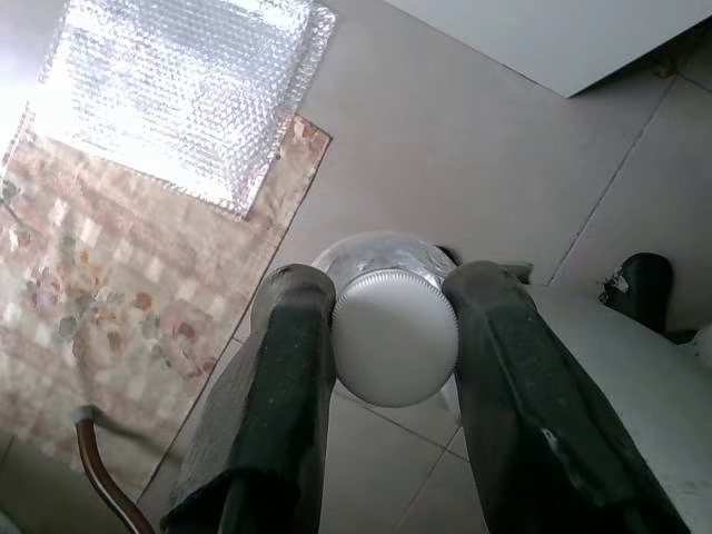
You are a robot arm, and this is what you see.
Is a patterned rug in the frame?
Yes.

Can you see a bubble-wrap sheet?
Yes.

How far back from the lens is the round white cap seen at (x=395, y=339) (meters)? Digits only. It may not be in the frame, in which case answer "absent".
0.089

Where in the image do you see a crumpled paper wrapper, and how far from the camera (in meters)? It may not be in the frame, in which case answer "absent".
absent

